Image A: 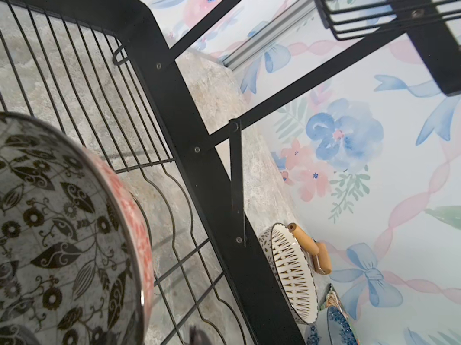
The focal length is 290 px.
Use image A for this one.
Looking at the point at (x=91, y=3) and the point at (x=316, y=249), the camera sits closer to the point at (x=91, y=3).
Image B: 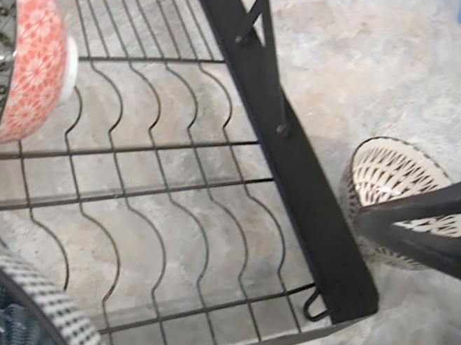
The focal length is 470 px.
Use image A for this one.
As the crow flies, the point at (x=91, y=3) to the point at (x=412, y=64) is 652 millimeters.
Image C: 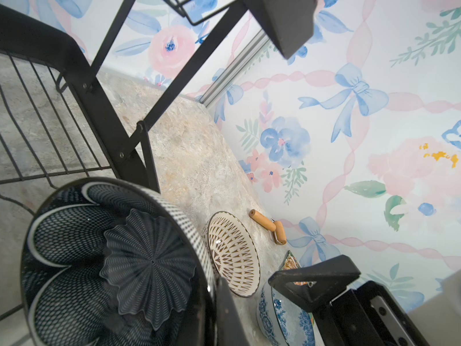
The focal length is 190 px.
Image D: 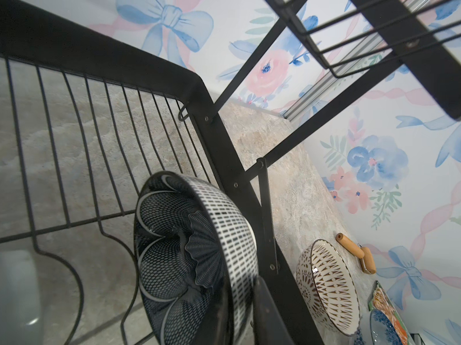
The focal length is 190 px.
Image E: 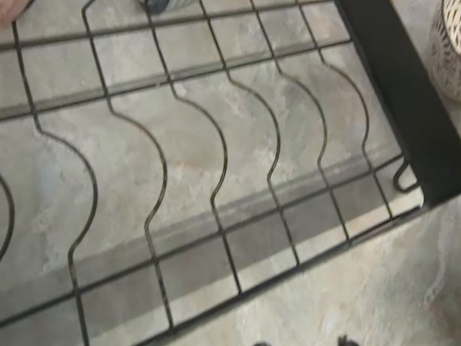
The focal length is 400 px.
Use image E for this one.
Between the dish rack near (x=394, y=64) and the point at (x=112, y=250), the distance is 200 millimeters.
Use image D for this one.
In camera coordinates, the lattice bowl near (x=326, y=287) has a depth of 300 millimeters.
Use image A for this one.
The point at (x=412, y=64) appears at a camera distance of 695 millimeters.
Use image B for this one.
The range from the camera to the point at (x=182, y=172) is 392 millimeters.
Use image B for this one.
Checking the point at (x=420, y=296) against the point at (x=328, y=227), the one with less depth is the point at (x=328, y=227).
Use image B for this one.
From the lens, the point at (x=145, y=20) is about 461 millimeters away.
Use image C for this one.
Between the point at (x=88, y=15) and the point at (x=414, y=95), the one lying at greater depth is the point at (x=414, y=95).
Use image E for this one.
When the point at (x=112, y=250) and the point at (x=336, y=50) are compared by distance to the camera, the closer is the point at (x=112, y=250).
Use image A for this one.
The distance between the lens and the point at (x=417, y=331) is 742 millimeters.
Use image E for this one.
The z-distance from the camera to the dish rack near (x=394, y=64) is 248 millimeters.
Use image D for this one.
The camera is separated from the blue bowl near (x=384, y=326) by 313 millimeters.
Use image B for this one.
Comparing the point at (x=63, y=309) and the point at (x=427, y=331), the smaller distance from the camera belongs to the point at (x=63, y=309).
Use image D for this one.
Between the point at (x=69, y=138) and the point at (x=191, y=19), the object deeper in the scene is the point at (x=191, y=19).
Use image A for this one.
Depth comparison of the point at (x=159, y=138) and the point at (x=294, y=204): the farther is the point at (x=294, y=204).
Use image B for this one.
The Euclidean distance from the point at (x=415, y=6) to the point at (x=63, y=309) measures 770 millimeters.
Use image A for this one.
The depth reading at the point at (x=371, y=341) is 773 millimeters.
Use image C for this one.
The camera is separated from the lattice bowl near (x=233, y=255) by 321 millimeters.
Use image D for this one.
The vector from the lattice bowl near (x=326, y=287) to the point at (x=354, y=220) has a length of 382 millimeters.
